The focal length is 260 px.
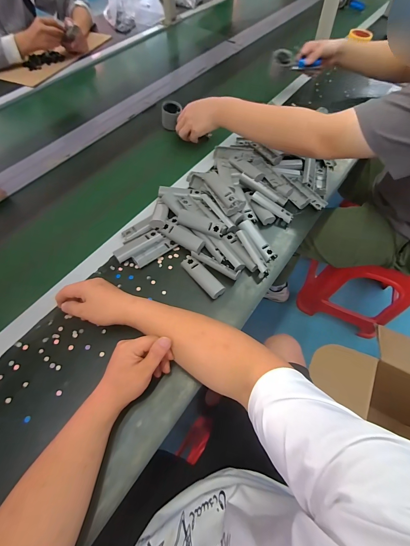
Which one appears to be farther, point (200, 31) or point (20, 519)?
point (200, 31)

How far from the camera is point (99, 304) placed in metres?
0.426

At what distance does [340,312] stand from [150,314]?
107.8cm

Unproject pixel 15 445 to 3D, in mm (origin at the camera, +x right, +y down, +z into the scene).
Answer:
(-279, 253, 381)

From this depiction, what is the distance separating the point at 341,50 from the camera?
840 mm

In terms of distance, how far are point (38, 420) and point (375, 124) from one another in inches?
31.69

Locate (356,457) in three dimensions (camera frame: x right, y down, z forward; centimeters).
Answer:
(13.1, 16.0, 22.5)

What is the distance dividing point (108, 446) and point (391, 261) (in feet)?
2.915

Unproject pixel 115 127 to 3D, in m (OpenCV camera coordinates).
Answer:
(-0.282, -0.461, 0.819)

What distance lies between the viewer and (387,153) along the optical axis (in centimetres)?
54.7

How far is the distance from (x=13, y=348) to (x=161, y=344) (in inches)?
10.83

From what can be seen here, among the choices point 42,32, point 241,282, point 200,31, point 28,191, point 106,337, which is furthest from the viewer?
point 200,31

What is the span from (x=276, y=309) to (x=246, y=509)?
1.011 metres

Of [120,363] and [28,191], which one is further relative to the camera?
[28,191]

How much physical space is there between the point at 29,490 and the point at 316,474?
0.318m

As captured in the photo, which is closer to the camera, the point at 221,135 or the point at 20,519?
the point at 20,519

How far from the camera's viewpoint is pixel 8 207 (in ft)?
2.078

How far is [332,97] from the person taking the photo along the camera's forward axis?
996 mm

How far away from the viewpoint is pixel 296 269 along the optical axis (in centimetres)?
144.2

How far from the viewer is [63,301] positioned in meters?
0.450

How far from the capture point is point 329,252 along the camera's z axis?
0.841m

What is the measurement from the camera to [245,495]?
365 mm

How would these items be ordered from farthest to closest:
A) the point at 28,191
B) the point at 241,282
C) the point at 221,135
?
the point at 221,135 → the point at 28,191 → the point at 241,282
